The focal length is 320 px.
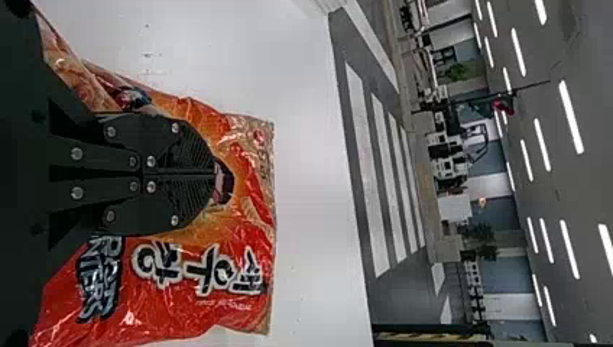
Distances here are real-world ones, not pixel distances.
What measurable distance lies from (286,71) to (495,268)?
15.614 meters

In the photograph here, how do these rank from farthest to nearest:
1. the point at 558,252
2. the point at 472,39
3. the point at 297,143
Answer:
the point at 472,39 → the point at 558,252 → the point at 297,143

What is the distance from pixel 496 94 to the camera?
571.1cm

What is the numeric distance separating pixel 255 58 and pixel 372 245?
2.905 m

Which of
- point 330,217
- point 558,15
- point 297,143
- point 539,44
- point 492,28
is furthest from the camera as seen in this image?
point 492,28

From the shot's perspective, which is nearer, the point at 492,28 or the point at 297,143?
the point at 297,143

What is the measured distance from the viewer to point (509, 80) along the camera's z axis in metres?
8.941

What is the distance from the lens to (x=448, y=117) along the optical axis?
370.57 inches

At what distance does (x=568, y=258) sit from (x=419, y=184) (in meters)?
3.910

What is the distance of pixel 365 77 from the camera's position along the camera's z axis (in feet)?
13.369

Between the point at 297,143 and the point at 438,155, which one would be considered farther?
the point at 438,155

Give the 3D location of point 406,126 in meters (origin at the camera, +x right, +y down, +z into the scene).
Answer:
(1.937, -0.927, 6.368)

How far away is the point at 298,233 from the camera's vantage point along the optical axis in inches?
14.14

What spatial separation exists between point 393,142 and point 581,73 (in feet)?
9.223

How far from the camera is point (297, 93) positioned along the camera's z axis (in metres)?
0.425

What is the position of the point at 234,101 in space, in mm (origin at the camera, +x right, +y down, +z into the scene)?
(-73, -67, 301)

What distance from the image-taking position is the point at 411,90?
7140 millimetres

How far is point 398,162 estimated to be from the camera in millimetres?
4971

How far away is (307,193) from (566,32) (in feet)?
20.596

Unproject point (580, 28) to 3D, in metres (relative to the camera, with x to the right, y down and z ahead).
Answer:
(3.714, -1.990, 4.308)

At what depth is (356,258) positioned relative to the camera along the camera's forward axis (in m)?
0.506

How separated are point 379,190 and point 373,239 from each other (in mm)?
720
